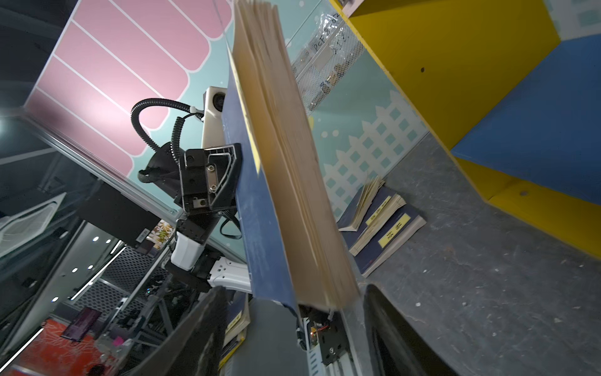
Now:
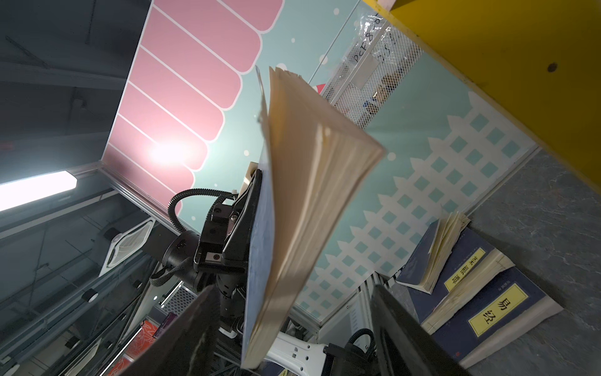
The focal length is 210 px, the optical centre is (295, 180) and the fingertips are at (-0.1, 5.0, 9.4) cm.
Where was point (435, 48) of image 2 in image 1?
[373, 49]
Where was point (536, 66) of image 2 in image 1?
[417, 68]
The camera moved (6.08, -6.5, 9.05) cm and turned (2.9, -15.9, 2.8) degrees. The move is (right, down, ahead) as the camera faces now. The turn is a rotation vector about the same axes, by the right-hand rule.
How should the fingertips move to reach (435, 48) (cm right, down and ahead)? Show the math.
Same point in image 1: (373, 49)
Lens distortion: small, but non-square pixels can throw off triangulation
Estimated depth ~ 16.4 cm
Right of the camera ~ 11.0 cm
Down from the camera ~ -9.7 cm
Offset = (right, down, depth) - fingertips = (11.0, -9.7, 16.4) - (-0.1, 5.0, 9.4) = (11.1, -14.7, 7.0) cm
Between the fingers? no
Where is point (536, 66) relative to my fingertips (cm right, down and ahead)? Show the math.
Same point in image 1: (417, 68)
Lens distortion: small
Corrected for the turn = (417, 68) rotated by (-2.9, 15.9, -2.8) degrees = (500, 49)
Parallax in x = 500 - 536 = -36 px
Pixels from centre = 500 - 295 = 205 px
Depth = (focal length * move right - pixels from centre * move ahead) / parallax = (210 * 6.08 - 205 * 9.05) / (-36) = (1276.8 - 1855.25) / (-36) = -578.45 / (-36) = 16.1 cm
Right of the camera ~ 18.6 cm
Down from the camera ~ -8.2 cm
Offset = (right, down, depth) - fingertips = (18.6, -8.2, 16.1) - (-0.1, 5.0, 9.4) = (18.7, -13.2, 6.7) cm
Between the fingers? no
